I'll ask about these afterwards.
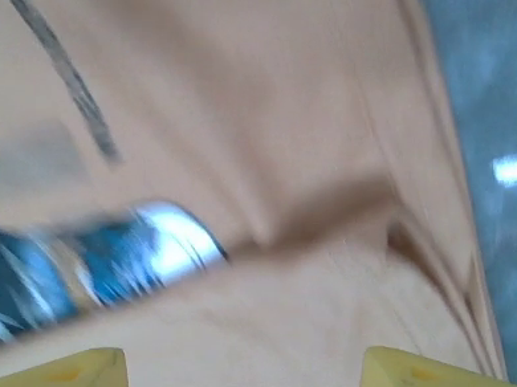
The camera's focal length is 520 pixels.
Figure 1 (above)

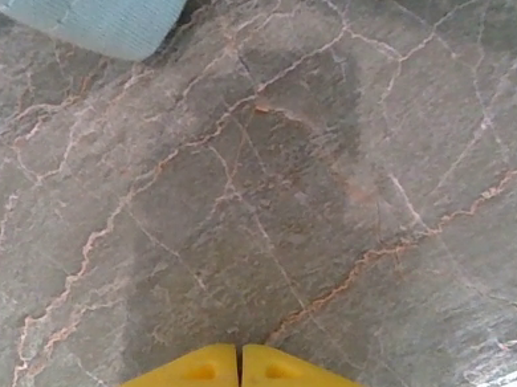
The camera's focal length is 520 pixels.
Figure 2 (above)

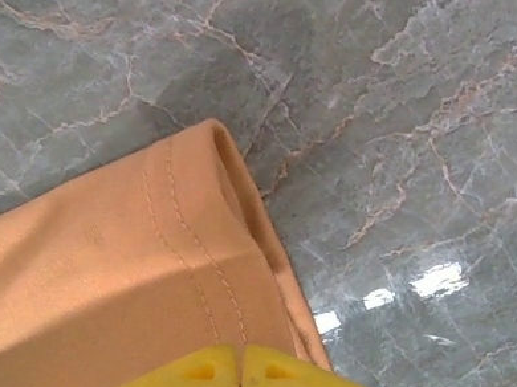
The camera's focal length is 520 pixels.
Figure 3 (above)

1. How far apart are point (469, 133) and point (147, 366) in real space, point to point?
Straight-line distance, point (469, 133) to point (147, 366): 4.1 inches.
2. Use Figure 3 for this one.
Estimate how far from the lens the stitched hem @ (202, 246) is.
The distance from the camera to the stitched hem @ (202, 246) is 5.2 inches.
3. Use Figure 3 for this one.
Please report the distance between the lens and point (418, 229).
Point (418, 229) lies at roughly 5.4 inches from the camera.
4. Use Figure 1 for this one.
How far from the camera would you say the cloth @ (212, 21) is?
Looking through the camera, the cloth @ (212, 21) is about 5.5 inches away.
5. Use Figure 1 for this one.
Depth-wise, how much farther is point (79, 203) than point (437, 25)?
With point (437, 25) set to zero depth, point (79, 203) sits at 1.4 inches.
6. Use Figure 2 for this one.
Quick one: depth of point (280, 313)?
Point (280, 313) appears at a camera distance of 3.7 inches.
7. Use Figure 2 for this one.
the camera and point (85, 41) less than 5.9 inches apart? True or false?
True.
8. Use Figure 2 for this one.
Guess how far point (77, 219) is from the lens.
The range from the camera to point (77, 219) is 3.7 inches.
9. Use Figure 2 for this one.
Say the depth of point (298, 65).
Point (298, 65) appears at a camera distance of 3.5 inches.
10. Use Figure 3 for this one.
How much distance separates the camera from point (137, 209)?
In camera coordinates, point (137, 209) has a depth of 5.1 inches.
